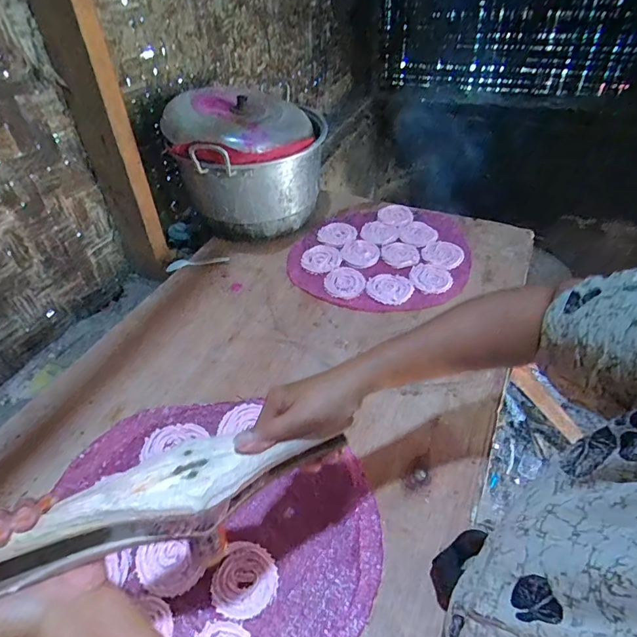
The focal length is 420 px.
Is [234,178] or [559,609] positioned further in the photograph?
[234,178]

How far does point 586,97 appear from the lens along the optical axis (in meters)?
1.570

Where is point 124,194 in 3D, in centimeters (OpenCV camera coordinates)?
(-37.4, -24.0, 81.6)

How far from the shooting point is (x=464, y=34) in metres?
1.534

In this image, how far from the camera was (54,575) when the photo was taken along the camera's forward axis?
31.1cm

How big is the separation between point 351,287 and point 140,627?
58.3 centimetres

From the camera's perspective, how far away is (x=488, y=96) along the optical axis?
1647 millimetres

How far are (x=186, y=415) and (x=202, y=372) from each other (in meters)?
0.090

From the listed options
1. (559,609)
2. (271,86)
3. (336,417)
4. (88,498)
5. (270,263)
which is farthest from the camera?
(271,86)

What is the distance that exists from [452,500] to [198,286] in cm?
58.5

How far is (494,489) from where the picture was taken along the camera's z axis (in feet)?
4.719

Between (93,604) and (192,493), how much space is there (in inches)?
4.01

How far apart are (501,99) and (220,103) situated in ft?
4.268

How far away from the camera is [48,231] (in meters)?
0.777

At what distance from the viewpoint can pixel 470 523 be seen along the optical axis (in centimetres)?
48.6

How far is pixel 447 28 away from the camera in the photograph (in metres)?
1.548

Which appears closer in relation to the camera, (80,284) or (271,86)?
(80,284)

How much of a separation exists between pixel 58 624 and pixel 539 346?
0.448 meters

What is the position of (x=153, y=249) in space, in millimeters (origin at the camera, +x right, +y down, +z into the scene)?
(-350, -146, 893)

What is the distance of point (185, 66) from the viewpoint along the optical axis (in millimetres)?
917

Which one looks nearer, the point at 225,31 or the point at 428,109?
the point at 225,31

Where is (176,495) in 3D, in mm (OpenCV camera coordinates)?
(-108, 135, 322)

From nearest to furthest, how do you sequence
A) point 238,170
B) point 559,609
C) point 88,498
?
point 559,609 → point 88,498 → point 238,170
